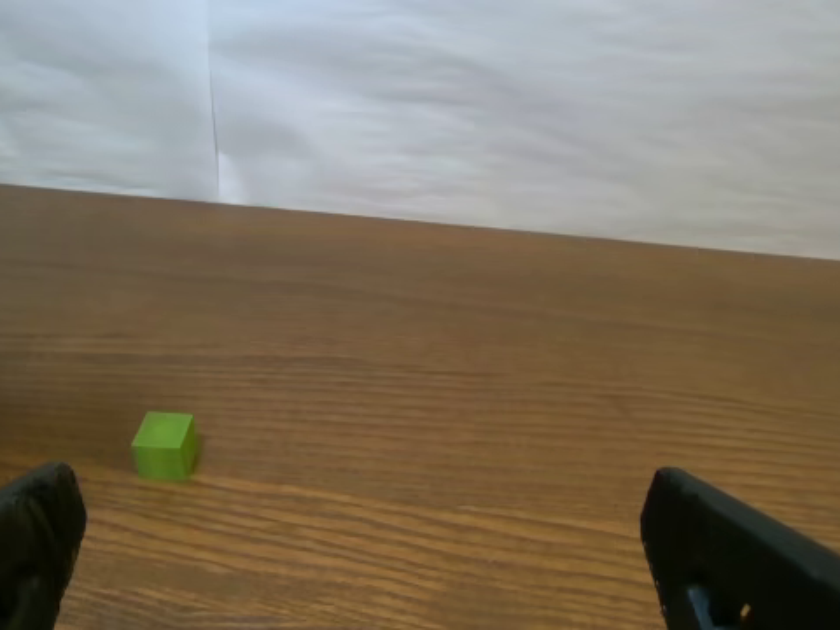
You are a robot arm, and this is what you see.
Looking at the picture, what's the actual width of the green cube (cm)?

approximately 3.3 cm

